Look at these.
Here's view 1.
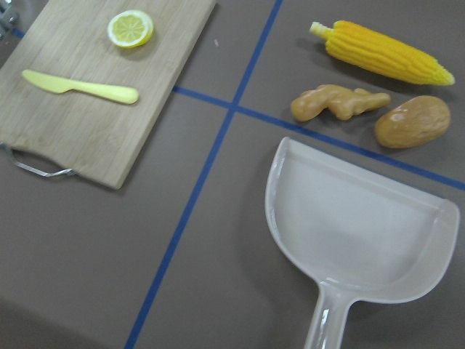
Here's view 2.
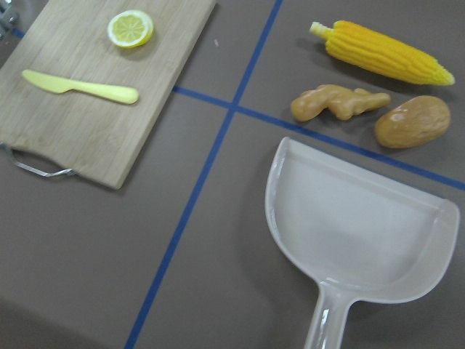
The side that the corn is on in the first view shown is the right.
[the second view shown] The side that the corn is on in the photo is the right.
